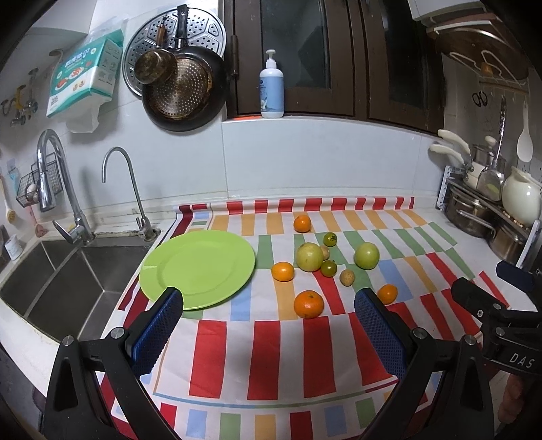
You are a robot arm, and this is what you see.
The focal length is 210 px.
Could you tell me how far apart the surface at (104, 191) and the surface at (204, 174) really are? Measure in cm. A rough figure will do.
Approximately 36 cm
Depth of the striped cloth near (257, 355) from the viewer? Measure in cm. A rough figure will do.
Approximately 22 cm
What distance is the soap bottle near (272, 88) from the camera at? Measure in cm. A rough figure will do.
Approximately 42 cm
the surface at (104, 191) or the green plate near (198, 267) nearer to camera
The green plate near (198, 267)
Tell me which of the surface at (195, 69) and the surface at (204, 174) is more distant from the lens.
The surface at (204, 174)
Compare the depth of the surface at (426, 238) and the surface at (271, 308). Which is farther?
The surface at (426, 238)
